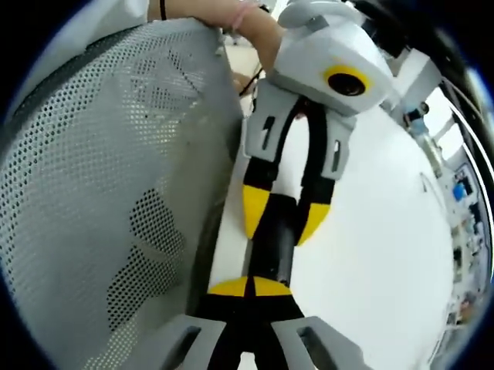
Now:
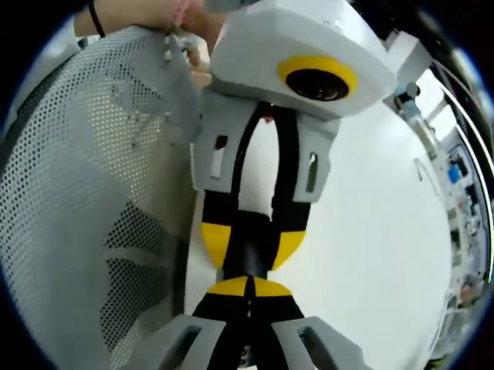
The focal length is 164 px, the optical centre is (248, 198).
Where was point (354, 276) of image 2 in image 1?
[367, 269]
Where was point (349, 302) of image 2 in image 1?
[362, 294]
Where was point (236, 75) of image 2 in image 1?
[299, 72]
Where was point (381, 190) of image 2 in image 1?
[390, 195]
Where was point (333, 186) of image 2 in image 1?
[348, 185]
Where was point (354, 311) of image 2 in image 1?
[367, 305]
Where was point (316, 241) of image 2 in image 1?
[335, 231]
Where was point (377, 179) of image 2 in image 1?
[386, 186]
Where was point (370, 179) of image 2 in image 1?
[380, 185]
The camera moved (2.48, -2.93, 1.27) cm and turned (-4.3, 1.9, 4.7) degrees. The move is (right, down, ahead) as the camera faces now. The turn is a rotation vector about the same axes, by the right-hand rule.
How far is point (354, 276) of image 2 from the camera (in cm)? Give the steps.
In image 1: (367, 269)
Lens distortion: too large to triangulate
Estimated depth ≈ 15.5 cm
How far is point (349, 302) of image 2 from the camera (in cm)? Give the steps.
In image 1: (362, 294)
Lens distortion: too large to triangulate
Estimated depth ≈ 14.1 cm
